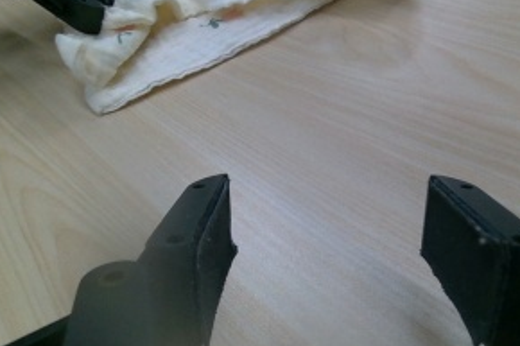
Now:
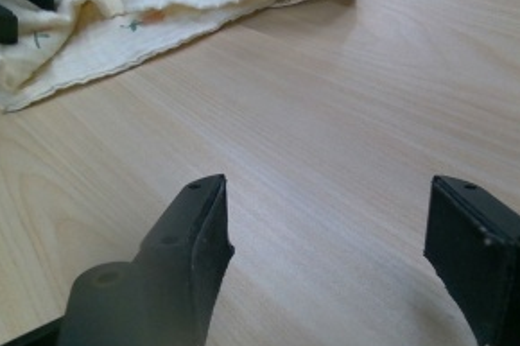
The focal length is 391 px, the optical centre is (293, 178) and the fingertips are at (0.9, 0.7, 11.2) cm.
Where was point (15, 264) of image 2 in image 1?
[16, 274]
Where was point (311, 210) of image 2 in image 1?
[297, 218]
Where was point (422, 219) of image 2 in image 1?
[404, 224]
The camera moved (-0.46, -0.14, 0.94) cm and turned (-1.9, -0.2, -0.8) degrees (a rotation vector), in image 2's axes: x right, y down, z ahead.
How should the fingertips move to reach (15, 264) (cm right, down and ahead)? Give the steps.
Same point in image 1: (16, 274)
Lens distortion: small
With the camera's turn undone = (16, 274) rotated by (1.9, 0.2, 0.8) degrees = (19, 256)
Disparity in y = 256 - 264 = -8 px, too small to triangulate
Depth by eye ~ 16.1 cm
Right of the camera ~ -11.6 cm
Down from the camera ~ 3.6 cm
Offset = (right, down, depth) - fingertips = (-11.6, 3.6, 16.1) - (0.9, 0.7, 11.2) = (-12.5, 2.9, 4.9) cm
Is that point where the fingertips would close? no
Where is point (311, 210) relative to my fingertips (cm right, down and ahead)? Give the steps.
Same point in image 1: (297, 218)
Lens distortion: small
With the camera's turn undone = (297, 218) rotated by (1.9, 0.2, 0.8) degrees = (298, 205)
Disparity in x = 298 - 311 = -13 px
Pixels from centre = 298 - 293 = 5 px
Depth = (focal length * move right - pixels from centre * move ahead) / disparity = (391 * (-0.46) - 5 * 0.94) / (-13) = (-179.86 - 4.7) / (-13) = -184.56 / (-13) = 14.2 cm
Right of the camera = (x - centre x) * depth / focal length = (311 - 293) * 14.2 / 391 = 0.7 cm
Down from the camera = (y - centre y) * depth / focal length = (210 - 178) * 14.2 / 391 = 1.2 cm
Offset = (right, down, depth) - fingertips = (0.7, 1.2, 14.2) - (0.9, 0.7, 11.2) = (-0.2, 0.5, 3.0) cm
Is that point where the fingertips would close? no
